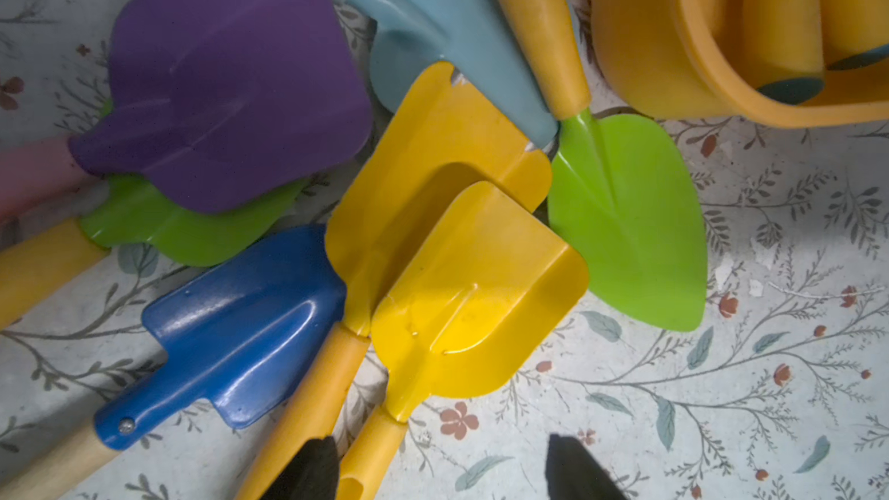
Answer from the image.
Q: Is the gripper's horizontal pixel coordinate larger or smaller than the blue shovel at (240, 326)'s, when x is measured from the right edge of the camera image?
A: smaller
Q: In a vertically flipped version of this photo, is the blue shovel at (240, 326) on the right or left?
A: left
